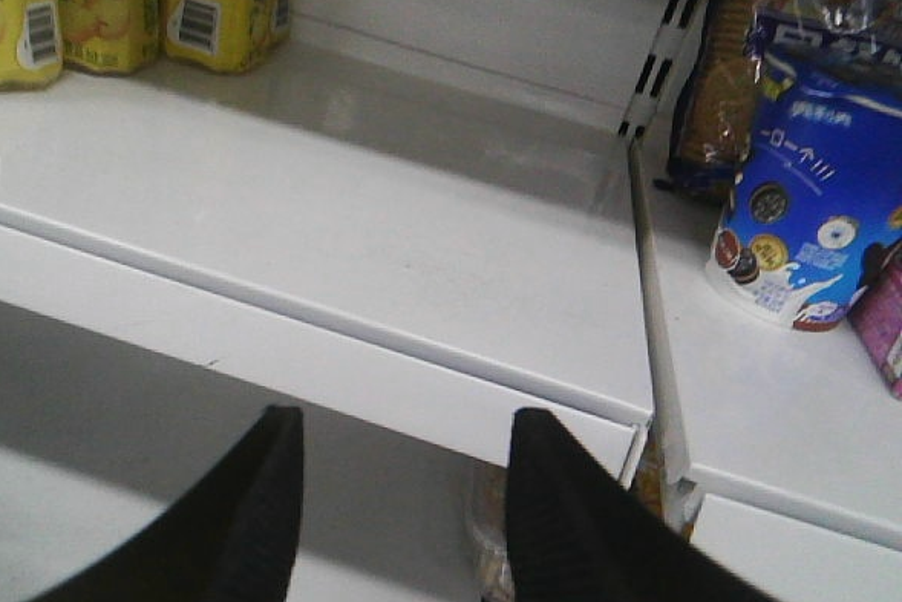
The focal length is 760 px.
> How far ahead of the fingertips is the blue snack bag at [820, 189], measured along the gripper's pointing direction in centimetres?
about 20.4 cm
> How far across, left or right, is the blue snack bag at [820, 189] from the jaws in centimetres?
17.2 cm right
